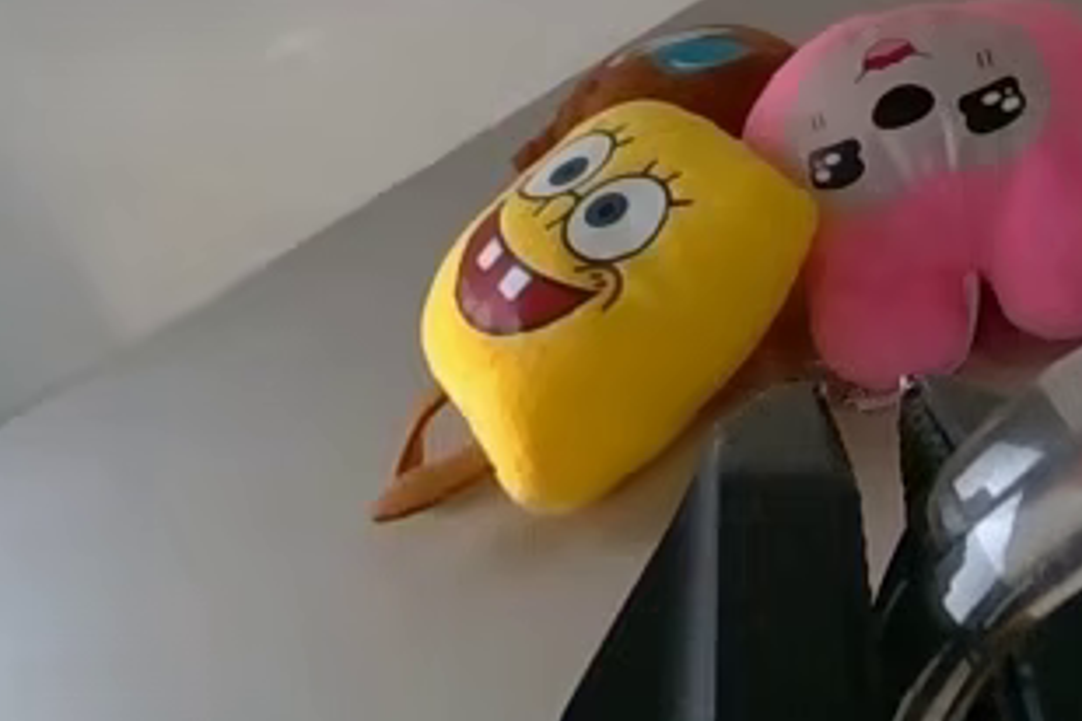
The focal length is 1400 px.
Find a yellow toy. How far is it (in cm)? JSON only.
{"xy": [625, 278], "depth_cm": 28.6}
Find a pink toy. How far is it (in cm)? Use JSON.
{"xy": [961, 131], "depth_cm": 29.3}
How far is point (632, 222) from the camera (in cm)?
29.1
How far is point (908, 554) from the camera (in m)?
0.075
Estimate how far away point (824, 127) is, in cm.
30.8
